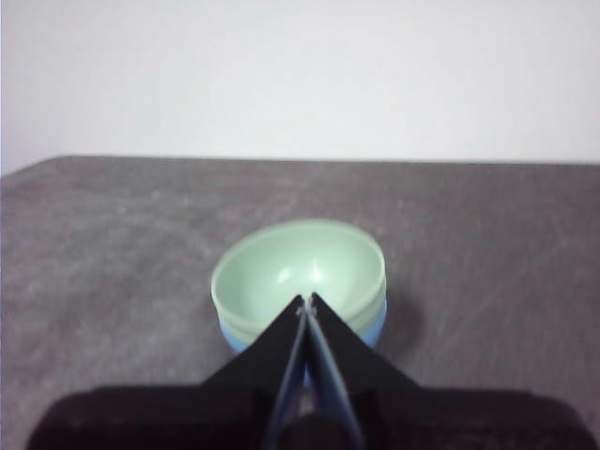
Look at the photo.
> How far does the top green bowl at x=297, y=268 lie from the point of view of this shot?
39.0 cm.
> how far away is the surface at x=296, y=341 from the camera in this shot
10.3 cm.
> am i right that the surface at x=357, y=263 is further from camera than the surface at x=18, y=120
No.
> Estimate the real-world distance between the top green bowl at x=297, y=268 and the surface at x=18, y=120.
93.0 cm.
